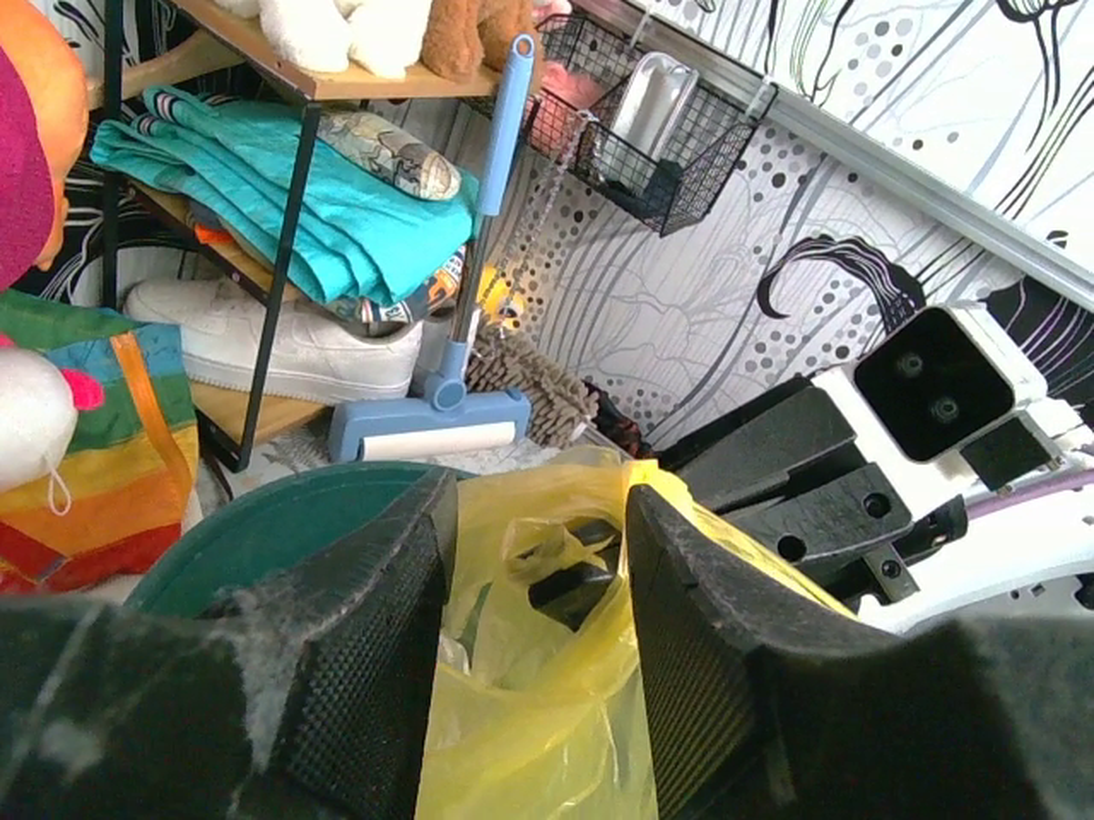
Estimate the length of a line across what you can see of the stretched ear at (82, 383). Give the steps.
Actual size ≈ 3.2 cm
Edges: (77, 370), (93, 408)
Size in the image = √((93 − 77)² + (408 − 370)²) = 41 px
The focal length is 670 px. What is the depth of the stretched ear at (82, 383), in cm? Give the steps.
Depth = focal length × actual size / size in the image = 670 × 3.2 / 41 = 52.3 cm
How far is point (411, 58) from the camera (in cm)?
48.8
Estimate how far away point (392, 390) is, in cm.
70.7
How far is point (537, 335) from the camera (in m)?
1.007
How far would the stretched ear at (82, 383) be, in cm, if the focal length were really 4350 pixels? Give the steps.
Depth = focal length × actual size / size in the image = 4350 × 3.2 / 41 = 339.5 cm
